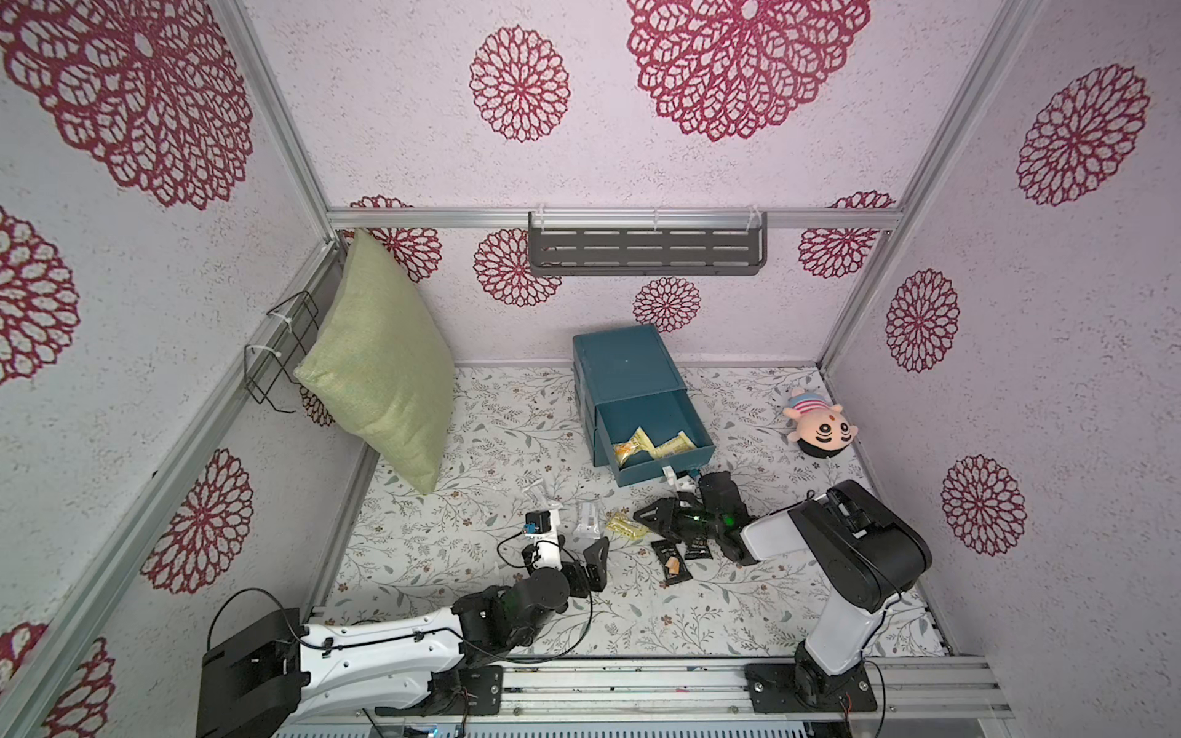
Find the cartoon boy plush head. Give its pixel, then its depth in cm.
(820, 433), 100.1 cm
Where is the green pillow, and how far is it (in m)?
(396, 392), 0.865 m
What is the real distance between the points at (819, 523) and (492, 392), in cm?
85.6
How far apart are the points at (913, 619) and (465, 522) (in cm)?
86.8
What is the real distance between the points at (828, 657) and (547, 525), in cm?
43.1
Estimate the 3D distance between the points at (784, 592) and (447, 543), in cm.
66.2
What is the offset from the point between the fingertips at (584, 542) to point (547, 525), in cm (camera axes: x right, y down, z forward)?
-5.5, -5.4, -9.8
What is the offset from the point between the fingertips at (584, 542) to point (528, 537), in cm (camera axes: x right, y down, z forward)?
-8.5, -3.7, -10.2
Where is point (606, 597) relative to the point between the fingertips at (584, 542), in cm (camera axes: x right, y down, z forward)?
4.0, 12.1, 5.9
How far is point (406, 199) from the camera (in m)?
0.935
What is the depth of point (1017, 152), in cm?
72.2
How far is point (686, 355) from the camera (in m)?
1.283
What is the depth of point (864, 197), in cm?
94.8
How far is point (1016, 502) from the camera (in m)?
0.731
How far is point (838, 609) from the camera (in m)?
0.575
